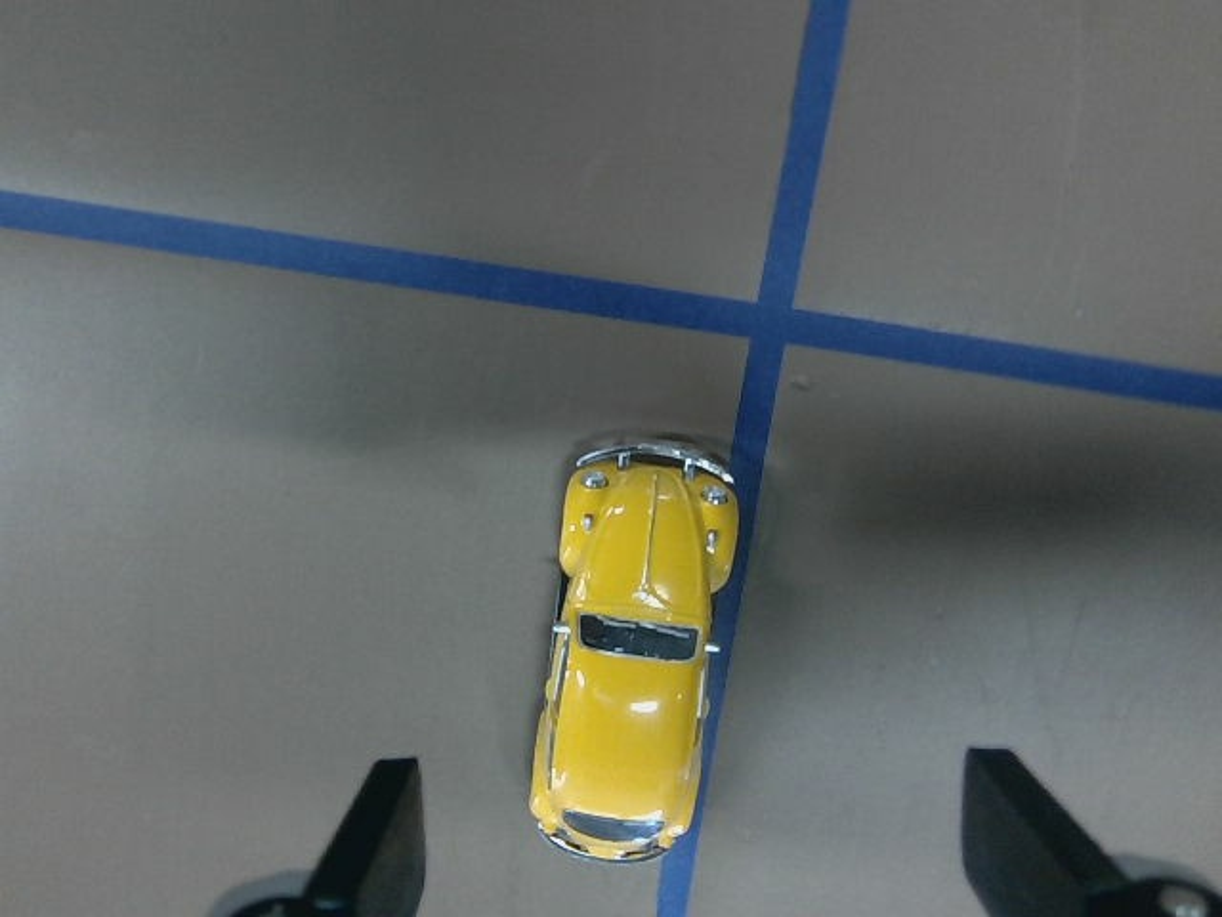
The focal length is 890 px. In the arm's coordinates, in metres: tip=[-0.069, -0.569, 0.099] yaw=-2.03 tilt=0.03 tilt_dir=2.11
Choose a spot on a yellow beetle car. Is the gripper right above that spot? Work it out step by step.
Yellow beetle car: pixel (652, 507)
Where the gripper would land: (671, 653)
Gap right in the picture ≈ -0.003 m
Gap up in the picture ≈ 0.036 m
Picture right, in the arm's axes = (cos(yaw), sin(yaw)) = (cos(-2.03), sin(-2.03)) = (-0.443, -0.896)
Picture up, in the arm's axes = (-sin(yaw), cos(yaw)) = (0.896, -0.443)
Move = gap right · picture right + gap up · picture up = -0.003 · (-0.443, -0.896) + 0.036 · (0.896, -0.443) = (0.034, -0.013) m
New position = tip + move = (-0.069, -0.569) + (0.034, -0.013) = (-0.035, -0.582) m
Distance to move = √(0.034² + (-0.013)²) = 0.036 m
Lined up (within 0.02 m)? 0.036 ≥ 0.02, so no
